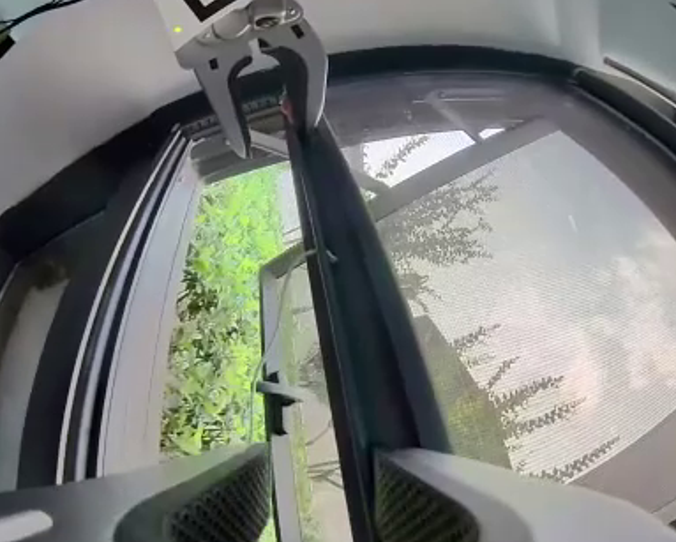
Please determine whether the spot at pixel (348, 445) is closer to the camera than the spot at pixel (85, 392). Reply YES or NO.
YES
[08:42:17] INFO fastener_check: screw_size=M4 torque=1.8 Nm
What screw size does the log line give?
M4
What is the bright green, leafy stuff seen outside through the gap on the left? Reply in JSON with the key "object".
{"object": "plants"}
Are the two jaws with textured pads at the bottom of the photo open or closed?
Open, with a gap between them
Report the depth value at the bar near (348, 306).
12.2 centimeters
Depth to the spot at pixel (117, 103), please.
33.0 centimeters
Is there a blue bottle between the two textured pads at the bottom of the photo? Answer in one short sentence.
No, there is no blue bottle there.
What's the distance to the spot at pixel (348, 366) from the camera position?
10.7 centimeters
